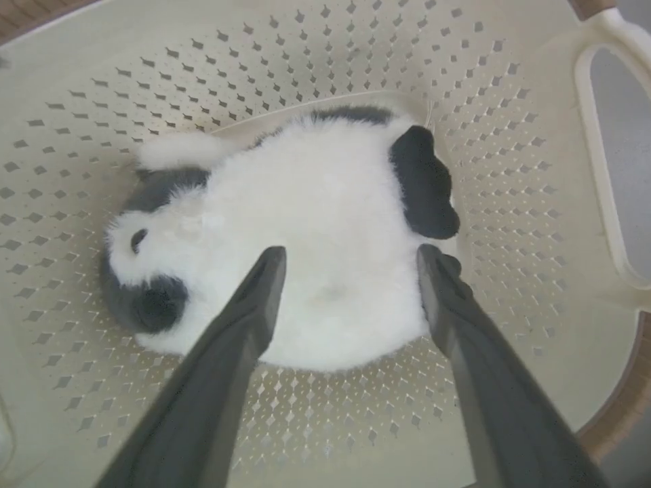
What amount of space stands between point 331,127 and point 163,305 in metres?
0.129

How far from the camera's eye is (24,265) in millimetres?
180

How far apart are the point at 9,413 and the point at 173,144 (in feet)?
0.567

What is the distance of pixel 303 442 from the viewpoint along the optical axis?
189 millimetres

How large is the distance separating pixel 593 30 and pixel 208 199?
19.1 cm

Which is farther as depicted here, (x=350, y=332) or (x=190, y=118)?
(x=190, y=118)

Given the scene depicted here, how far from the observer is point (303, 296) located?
0.533ft

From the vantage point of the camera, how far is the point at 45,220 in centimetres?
19.4

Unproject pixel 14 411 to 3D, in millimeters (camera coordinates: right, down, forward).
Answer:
(-144, 78, 161)

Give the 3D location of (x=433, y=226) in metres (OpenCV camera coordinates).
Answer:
(0.051, -0.008, 0.154)

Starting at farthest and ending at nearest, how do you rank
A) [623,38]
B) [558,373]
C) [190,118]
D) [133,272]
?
1. [190,118]
2. [133,272]
3. [558,373]
4. [623,38]

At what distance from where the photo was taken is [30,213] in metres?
0.187

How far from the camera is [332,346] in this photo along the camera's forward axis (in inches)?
6.54

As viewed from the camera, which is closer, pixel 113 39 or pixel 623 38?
pixel 623 38

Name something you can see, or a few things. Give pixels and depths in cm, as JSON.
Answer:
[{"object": "basket", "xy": [525, 136], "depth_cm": 17.0}, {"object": "plush toy", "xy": [328, 204], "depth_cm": 16.0}]

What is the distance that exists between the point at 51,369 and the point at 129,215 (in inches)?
3.50

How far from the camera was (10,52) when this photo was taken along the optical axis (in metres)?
0.139

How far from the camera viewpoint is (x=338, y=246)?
15.9cm
